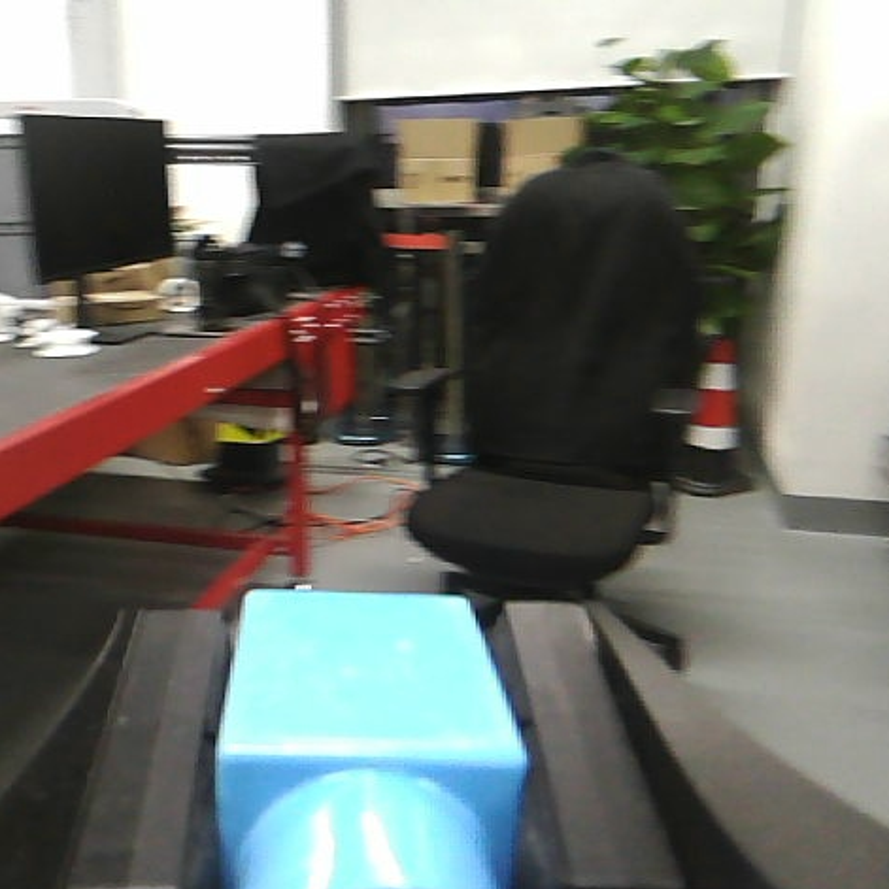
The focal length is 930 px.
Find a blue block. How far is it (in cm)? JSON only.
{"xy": [369, 706], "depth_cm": 8.8}
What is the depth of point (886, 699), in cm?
190.6
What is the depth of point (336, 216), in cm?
245.8
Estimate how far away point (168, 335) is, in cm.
200.7
